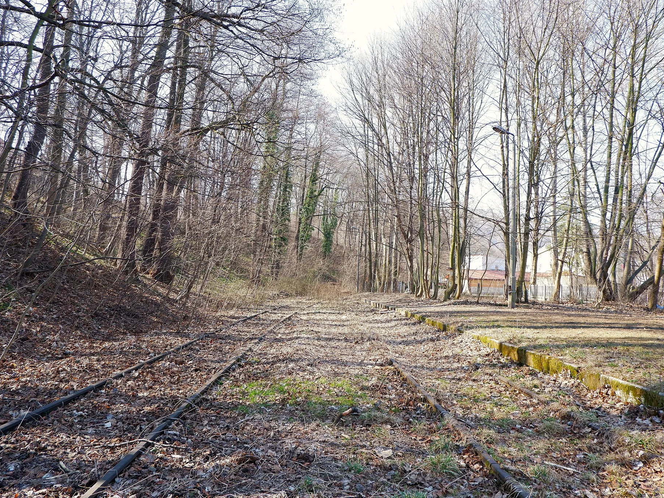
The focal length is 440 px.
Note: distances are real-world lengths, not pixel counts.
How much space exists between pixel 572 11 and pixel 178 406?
17657 millimetres

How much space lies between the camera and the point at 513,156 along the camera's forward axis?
14.3 meters

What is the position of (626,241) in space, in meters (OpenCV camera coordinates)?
(11.61, -0.30, 17.49)

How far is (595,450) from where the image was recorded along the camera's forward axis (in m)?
4.14

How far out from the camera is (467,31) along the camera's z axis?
1855 cm

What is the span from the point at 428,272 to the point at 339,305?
5306 mm

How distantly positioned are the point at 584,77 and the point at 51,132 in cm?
1843

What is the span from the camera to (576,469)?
3.75 meters

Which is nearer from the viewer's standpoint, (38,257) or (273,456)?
(273,456)

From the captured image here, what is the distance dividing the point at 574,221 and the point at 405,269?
24.1m

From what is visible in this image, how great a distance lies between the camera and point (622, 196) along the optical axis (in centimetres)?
1693

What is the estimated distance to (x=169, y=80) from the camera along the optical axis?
34.1ft

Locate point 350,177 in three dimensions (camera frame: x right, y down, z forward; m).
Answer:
(1.67, -6.58, 40.54)

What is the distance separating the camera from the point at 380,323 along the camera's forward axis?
1428 centimetres

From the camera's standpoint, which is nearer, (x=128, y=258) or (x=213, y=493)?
(x=213, y=493)

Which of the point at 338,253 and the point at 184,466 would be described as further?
the point at 338,253

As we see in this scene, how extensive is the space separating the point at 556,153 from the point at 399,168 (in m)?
7.89

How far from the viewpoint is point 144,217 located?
391 inches

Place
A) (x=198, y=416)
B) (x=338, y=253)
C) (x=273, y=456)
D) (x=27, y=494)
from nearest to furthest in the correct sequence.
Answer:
1. (x=27, y=494)
2. (x=273, y=456)
3. (x=198, y=416)
4. (x=338, y=253)

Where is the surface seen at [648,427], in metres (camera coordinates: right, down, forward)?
(3.15, 1.78, 4.42)

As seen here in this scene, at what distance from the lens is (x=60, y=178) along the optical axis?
23.6ft

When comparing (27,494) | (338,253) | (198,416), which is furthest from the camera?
(338,253)

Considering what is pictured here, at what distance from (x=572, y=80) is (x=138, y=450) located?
66.4 feet
